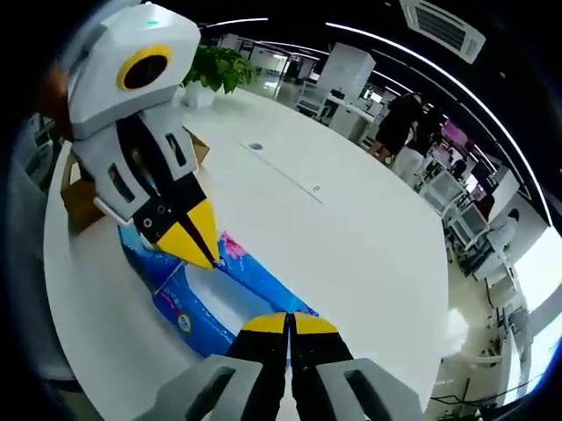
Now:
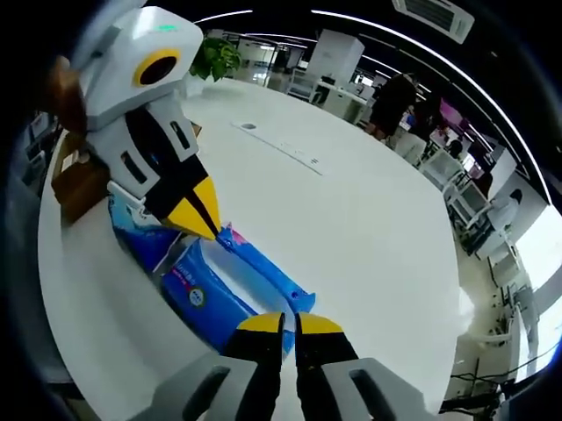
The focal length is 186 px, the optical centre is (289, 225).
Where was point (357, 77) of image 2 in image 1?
[367, 92]
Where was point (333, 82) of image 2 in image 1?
[342, 97]
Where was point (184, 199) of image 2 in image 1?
moved
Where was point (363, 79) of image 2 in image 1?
[373, 95]
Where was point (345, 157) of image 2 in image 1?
[347, 183]
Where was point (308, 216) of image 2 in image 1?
[306, 247]
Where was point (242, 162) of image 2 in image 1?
[247, 187]
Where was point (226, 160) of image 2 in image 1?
[232, 184]
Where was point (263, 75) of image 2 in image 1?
[274, 84]
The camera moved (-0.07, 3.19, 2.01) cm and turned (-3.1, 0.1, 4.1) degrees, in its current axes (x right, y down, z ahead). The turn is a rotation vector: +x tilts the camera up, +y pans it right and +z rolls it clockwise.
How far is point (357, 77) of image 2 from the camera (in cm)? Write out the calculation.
In image 1: (367, 92)
Lens distortion: too large to triangulate
Depth by eye ≈ 413.3 cm
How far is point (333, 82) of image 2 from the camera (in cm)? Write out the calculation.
In image 1: (342, 97)
Lens distortion: too large to triangulate
Depth by eye ≈ 392.9 cm
